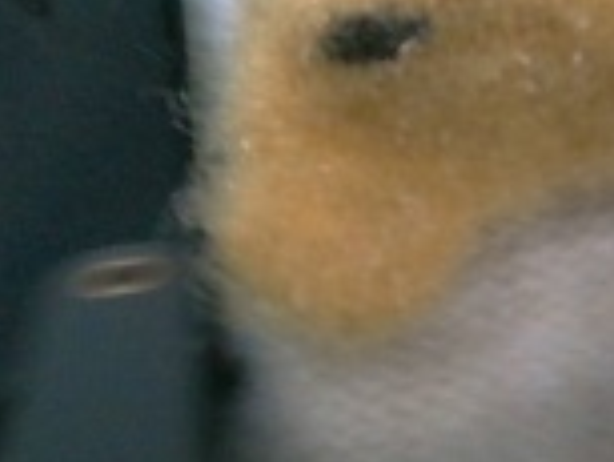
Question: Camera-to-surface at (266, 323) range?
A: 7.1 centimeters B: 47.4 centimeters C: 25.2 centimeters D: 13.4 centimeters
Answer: A

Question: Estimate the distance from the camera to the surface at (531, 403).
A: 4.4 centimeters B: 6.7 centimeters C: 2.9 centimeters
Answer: B

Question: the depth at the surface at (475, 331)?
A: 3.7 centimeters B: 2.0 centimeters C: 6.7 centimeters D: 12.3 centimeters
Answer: C

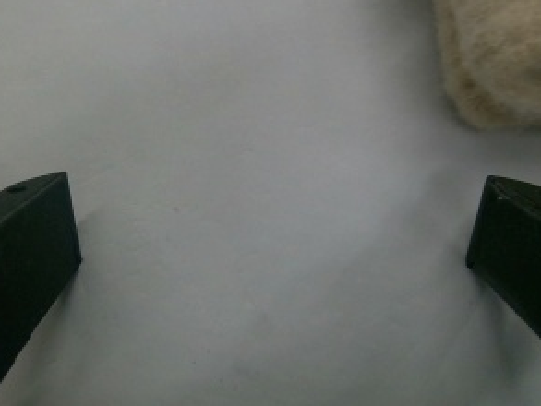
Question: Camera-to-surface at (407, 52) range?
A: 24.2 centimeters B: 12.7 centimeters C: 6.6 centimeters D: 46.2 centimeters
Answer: B

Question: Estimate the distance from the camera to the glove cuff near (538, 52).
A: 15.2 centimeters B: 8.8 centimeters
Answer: B

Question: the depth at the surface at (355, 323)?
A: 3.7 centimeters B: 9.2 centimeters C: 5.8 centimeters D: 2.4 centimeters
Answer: B

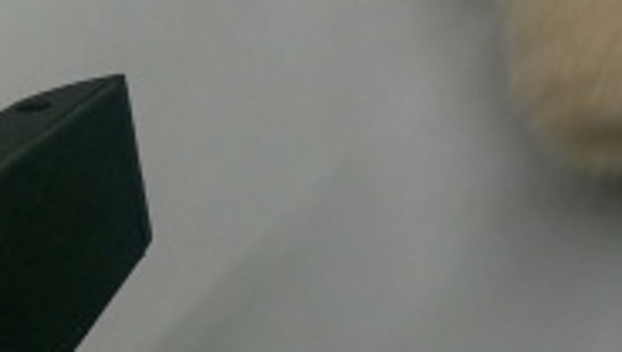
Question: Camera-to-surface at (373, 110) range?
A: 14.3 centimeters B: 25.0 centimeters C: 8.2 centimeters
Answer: A

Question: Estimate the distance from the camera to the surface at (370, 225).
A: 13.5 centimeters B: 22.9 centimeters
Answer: A

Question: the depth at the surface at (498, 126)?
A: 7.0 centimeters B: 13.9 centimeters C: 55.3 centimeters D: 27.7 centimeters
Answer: B

